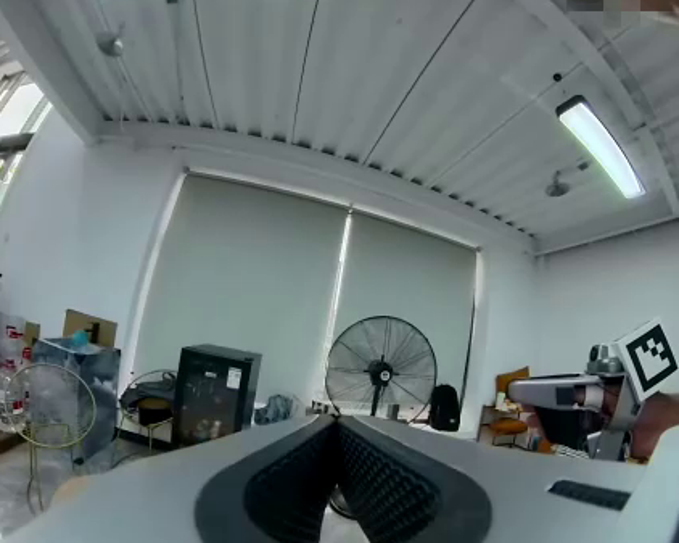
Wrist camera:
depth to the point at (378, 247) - 2.55 meters
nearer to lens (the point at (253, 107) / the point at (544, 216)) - the point at (253, 107)
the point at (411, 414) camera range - 2.26 meters
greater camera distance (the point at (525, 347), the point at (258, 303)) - the point at (525, 347)
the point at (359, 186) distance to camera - 2.35 meters
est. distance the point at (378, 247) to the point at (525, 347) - 2.29 meters
